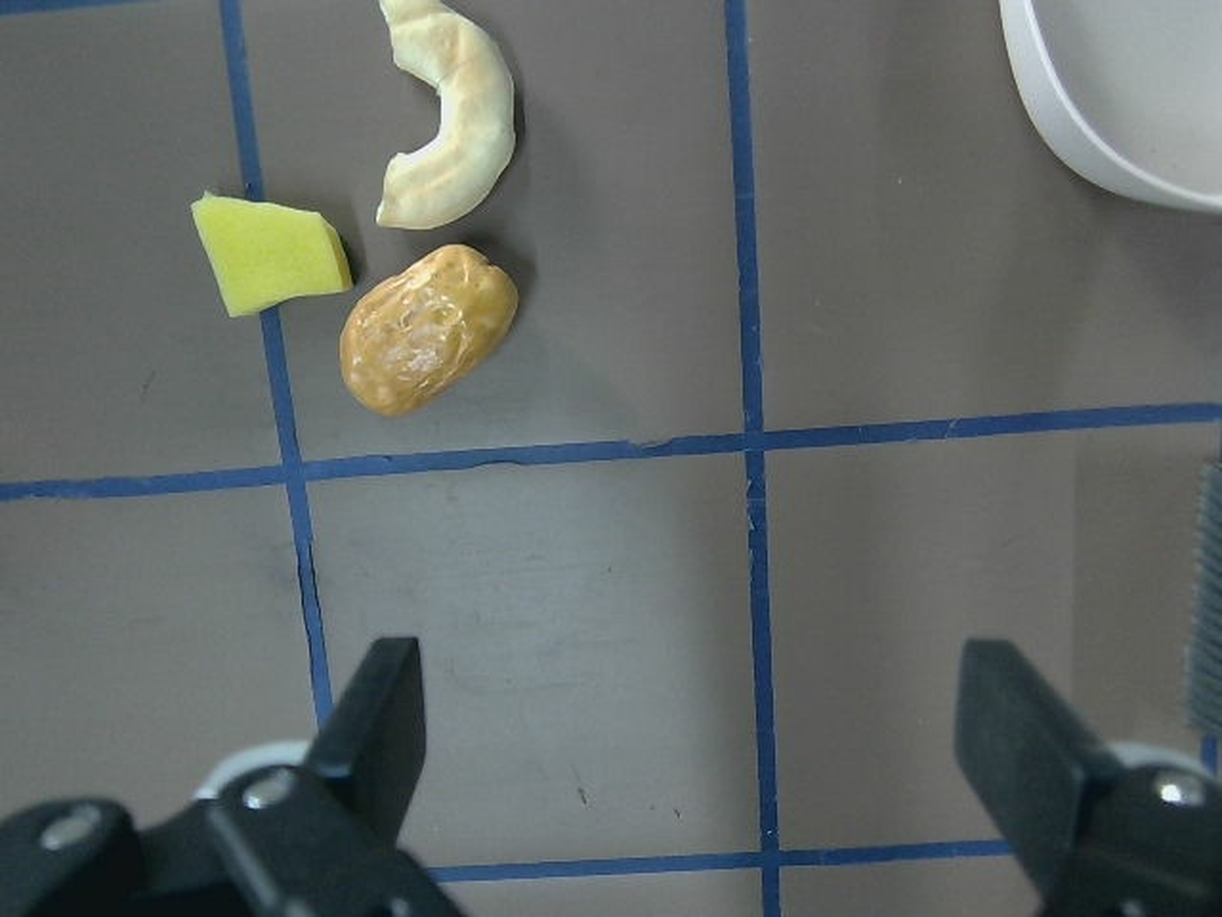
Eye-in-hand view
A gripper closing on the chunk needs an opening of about 5.4 centimetres.
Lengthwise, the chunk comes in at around 9.1 centimetres.
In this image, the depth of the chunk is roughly 39.8 centimetres.
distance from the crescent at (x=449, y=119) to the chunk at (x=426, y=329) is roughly 9.7 centimetres
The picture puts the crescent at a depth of 40.3 centimetres.
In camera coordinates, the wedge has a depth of 41.4 centimetres.
